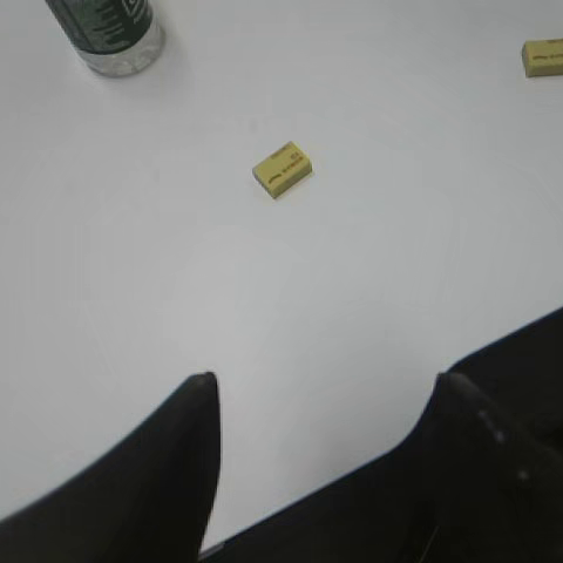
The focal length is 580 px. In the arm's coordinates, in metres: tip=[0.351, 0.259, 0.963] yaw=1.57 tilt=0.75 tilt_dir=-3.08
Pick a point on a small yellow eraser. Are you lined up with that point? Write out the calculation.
Small yellow eraser: pixel (287, 164)
Where the gripper would land if it went straight down: (335, 469)
Error right in the picture ≈ -0.028 m
Error up in the picture ≈ 0.177 m
Picture right, in the arm's axes = (cos(yaw), sin(yaw)) = (cos(1.57), sin(1.57)) = (0.001, 1.000)
Picture up, in the arm's axes = (-sin(yaw), cos(yaw)) = (-1.000, 0.001)
Move = error right * picture right + error up * picture up = -0.028 * (0.001, 1.000) + 0.177 * (-1.000, 0.001) = (-0.177, -0.028) m
New position = tip + move = (0.351, 0.259) + (-0.177, -0.028) = (0.174, 0.231) m
Distance to move = sqrt((-0.177)^2 + (-0.028)^2) = 0.179 m
Lined up (within 0.02 m)? 0.179 >= 0.02, so no
